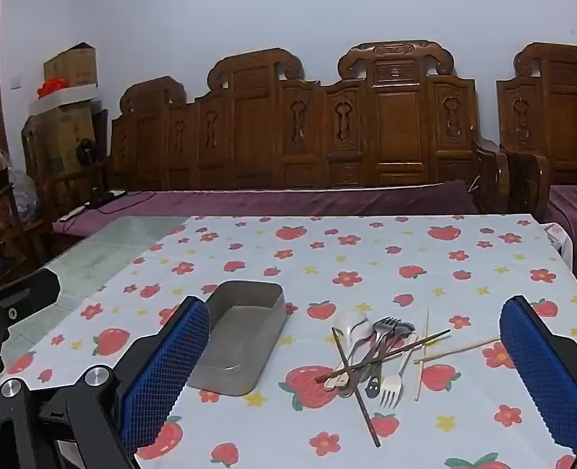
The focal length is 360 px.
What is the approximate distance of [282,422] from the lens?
398mm

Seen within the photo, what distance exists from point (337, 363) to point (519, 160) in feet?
2.948

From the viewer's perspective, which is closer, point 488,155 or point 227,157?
point 488,155

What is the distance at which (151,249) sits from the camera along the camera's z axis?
0.940 metres

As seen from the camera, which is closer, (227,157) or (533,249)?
(533,249)

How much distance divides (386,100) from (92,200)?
171.3 cm

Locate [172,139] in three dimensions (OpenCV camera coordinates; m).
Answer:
(-0.669, -0.512, 1.885)

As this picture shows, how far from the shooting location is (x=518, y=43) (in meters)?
1.160

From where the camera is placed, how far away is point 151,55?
71.97 inches

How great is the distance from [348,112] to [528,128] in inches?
32.21

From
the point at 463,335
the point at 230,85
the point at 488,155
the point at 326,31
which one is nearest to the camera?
the point at 463,335

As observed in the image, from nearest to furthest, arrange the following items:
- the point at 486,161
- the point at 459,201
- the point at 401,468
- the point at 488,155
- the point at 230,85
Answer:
the point at 401,468 < the point at 488,155 < the point at 486,161 < the point at 459,201 < the point at 230,85

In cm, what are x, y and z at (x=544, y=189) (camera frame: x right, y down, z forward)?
(71.1, -11.7, 80.5)

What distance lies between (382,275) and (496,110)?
1.162m

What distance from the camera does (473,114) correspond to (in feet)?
4.300

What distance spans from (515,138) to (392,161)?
0.570 metres

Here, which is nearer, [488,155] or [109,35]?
[488,155]

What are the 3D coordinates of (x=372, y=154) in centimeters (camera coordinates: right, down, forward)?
(36.4, -34.9, 150.5)

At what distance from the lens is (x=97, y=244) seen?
1034 millimetres

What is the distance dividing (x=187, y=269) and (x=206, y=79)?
1325 millimetres

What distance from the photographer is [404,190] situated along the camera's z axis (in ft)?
4.596

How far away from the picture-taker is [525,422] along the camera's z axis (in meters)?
0.306

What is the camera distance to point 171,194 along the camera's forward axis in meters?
1.844
